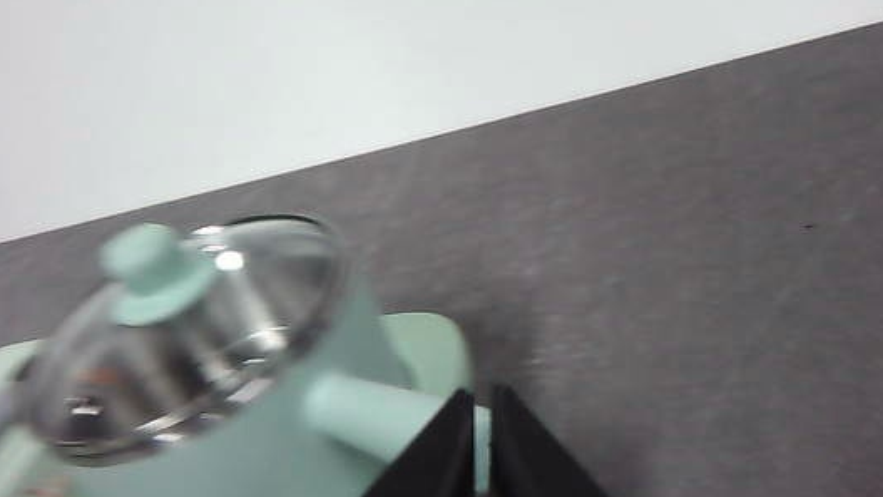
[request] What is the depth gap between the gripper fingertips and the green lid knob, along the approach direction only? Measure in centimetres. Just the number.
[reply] 19.2
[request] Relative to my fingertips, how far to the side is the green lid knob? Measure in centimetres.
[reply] left 13.4
